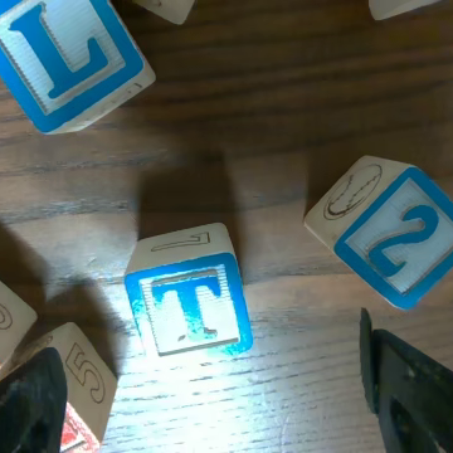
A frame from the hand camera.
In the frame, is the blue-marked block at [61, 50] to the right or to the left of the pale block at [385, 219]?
left
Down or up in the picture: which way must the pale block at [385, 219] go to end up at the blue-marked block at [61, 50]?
up
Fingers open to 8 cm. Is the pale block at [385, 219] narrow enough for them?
yes
